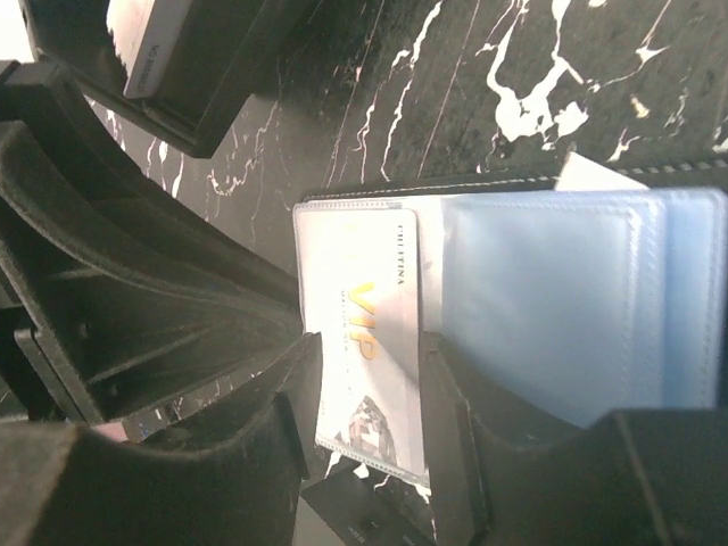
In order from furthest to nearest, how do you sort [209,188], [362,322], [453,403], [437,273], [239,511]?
1. [209,188]
2. [362,322]
3. [437,273]
4. [453,403]
5. [239,511]

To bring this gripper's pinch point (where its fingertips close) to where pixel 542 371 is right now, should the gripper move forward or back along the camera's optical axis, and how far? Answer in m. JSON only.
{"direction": "back", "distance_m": 0.033}

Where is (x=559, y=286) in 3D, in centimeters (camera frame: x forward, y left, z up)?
(11.0, -4.4, -0.3)

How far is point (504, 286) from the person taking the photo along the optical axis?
4.78 inches

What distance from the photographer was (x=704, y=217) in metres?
0.088

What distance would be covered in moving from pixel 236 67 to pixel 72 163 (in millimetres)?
60

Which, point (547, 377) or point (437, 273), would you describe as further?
point (437, 273)

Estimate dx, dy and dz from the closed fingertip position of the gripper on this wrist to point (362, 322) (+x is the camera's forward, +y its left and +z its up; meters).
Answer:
(0.014, 0.002, 0.004)

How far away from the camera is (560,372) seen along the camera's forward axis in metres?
0.113

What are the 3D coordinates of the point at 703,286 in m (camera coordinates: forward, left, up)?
(0.090, -0.064, -0.002)

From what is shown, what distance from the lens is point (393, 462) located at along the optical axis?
0.165 metres

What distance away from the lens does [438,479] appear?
0.344 feet

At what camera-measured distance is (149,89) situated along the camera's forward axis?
0.183 m

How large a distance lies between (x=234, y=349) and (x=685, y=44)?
157mm

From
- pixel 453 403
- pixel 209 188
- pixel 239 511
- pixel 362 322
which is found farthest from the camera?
pixel 209 188

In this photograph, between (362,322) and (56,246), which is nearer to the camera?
(56,246)

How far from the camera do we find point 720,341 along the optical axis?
0.090 m

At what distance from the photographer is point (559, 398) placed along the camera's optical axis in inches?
4.47

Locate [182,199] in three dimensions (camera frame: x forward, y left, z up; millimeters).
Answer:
(303, 110, 45)

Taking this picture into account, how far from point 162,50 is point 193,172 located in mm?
119

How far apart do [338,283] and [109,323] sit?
0.073m

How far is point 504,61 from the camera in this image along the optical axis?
125mm

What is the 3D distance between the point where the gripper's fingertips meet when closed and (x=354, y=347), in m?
0.020

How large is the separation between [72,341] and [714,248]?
162mm

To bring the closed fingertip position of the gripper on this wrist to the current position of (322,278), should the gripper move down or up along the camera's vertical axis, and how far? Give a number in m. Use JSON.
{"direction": "up", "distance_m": 0.019}

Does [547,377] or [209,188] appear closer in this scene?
[547,377]
